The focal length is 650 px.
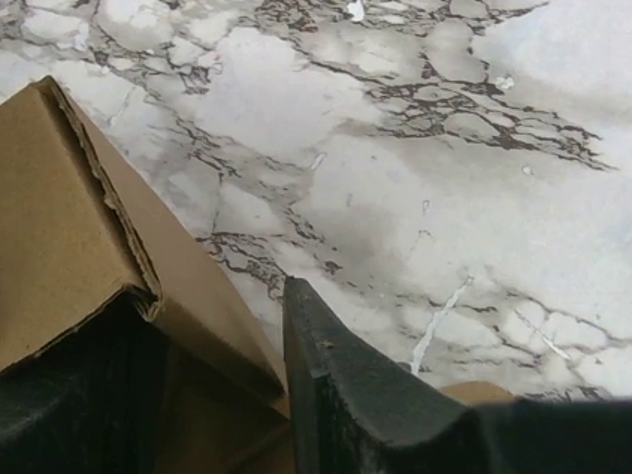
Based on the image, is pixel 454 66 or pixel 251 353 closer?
pixel 251 353

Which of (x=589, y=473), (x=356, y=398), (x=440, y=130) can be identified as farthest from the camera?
(x=440, y=130)

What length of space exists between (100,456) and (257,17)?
171 mm

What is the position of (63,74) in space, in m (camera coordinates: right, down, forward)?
(-0.094, -0.060, 0.229)

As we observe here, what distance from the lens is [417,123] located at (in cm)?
19.6

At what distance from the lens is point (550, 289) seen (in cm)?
17.2

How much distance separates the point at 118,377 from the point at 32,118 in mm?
45

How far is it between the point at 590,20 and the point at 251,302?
5.17 inches

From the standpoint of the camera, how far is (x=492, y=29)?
20.4 cm

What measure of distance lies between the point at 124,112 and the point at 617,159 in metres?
0.153

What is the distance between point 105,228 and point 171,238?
0.032 meters

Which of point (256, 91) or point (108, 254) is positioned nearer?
point (108, 254)

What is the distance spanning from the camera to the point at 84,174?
9.7cm

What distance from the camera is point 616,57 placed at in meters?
0.193

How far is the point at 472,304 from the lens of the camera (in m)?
0.174

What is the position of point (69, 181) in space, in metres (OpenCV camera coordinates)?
(-0.038, -0.008, 0.096)

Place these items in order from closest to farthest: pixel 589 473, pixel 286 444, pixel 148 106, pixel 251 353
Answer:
pixel 589 473 < pixel 251 353 < pixel 286 444 < pixel 148 106

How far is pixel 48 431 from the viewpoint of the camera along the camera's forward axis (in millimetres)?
69

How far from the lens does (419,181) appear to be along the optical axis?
189mm

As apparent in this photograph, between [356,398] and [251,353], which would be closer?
[356,398]

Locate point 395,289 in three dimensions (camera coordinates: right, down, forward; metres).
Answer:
(0.021, 0.014, 0.179)

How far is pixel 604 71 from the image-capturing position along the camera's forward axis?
0.632 ft

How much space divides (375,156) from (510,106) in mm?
41
